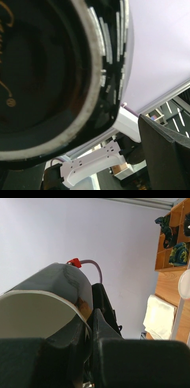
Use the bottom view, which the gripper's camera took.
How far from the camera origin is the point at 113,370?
2.9 cm

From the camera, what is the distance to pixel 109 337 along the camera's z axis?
0.253ft

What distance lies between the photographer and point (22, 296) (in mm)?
136

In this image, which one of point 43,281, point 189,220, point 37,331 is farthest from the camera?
point 189,220

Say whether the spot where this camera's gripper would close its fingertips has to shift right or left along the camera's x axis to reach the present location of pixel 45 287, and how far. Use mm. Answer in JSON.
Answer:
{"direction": "left", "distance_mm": 30}

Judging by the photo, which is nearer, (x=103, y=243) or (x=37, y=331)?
(x=37, y=331)

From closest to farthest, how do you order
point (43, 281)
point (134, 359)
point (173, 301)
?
point (134, 359)
point (43, 281)
point (173, 301)

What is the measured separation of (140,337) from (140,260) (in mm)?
464

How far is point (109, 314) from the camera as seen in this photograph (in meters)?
0.212

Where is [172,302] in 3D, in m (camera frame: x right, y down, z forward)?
(0.334, 0.040, 0.654)

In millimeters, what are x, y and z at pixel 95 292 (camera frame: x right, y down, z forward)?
(0, -1, 210)

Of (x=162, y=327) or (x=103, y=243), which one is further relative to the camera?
(x=103, y=243)

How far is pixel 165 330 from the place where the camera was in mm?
663

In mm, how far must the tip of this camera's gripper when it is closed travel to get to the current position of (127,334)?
854

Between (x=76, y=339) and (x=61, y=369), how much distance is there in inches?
0.91

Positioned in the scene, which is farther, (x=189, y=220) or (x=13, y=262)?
(x=13, y=262)

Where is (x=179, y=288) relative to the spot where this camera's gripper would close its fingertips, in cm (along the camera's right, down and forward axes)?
(22.5, -3.1, 24.8)

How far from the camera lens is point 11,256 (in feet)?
2.707

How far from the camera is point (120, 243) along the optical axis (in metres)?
0.833

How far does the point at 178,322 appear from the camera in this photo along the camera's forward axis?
44.7 centimetres

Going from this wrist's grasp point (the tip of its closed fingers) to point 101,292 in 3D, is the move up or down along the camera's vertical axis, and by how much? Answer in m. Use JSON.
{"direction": "up", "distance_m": 0.020}

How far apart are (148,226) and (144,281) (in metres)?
0.301

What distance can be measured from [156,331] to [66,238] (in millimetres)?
659

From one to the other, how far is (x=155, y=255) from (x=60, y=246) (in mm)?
521

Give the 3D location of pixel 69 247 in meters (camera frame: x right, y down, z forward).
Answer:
(-0.137, -0.246, 0.827)

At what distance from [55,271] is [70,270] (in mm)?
16

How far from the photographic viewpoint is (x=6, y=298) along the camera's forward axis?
123mm
